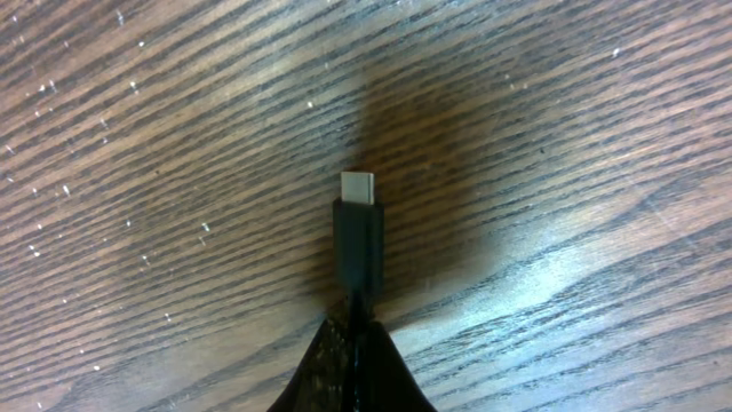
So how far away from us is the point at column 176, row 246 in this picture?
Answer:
10.0 cm.
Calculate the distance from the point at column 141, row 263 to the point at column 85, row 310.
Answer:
About 2.8 cm, straight-line.
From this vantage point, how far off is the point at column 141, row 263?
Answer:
It's 10.4 cm away.
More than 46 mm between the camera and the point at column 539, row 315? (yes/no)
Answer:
yes
